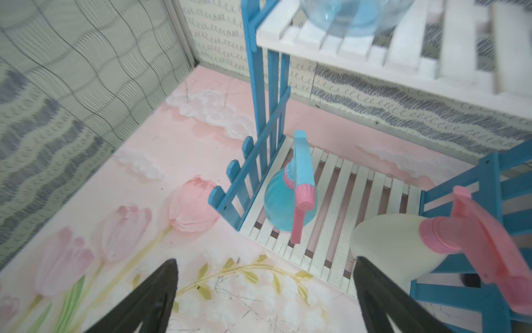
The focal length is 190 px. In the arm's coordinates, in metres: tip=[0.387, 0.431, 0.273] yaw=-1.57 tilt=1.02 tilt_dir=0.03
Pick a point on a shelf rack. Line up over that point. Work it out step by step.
Shelf rack: at (483, 300)
Going straight down, the gripper lands at: (270, 281)
Offset right in the picture: about 0.211 m
Offset up in the picture: about -0.015 m
Picture right, in the arm's axes = (cos(yaw), sin(yaw)) = (cos(-1.57), sin(-1.57)) = (0.001, -1.000)
Picture up, in the arm's axes = (-sin(yaw), cos(yaw)) = (1.000, 0.001)
Move = offset right * picture right + offset up * picture up = 0.211 * (0.001, -1.000) + (-0.015) * (1.000, 0.001) = (-0.015, -0.211) m
Target = tip + move = (0.387, 0.431) + (-0.015, -0.211) = (0.372, 0.220) m
Distance to move = sqrt((-0.015)^2 + (-0.211)^2) = 0.212 m
Lined up before the move (within 0.02 m)? 0.212 >= 0.02, so no
